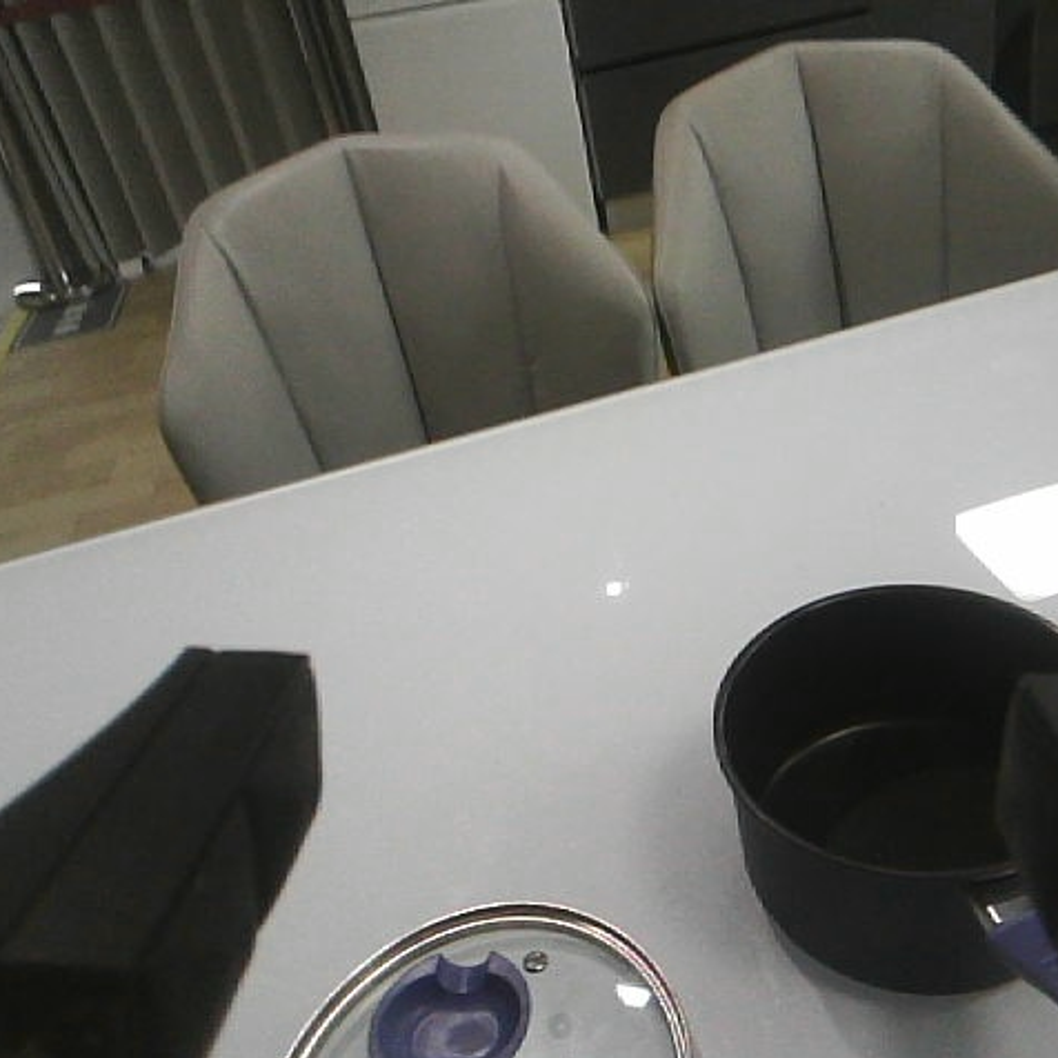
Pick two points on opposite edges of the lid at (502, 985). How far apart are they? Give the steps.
Real size ≈ 14.8 cm
Edges: (341, 985), (665, 985)
Apparent size = 665 − 341 = 324 px
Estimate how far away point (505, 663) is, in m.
0.66
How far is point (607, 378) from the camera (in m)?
1.14
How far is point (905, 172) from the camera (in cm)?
121.8
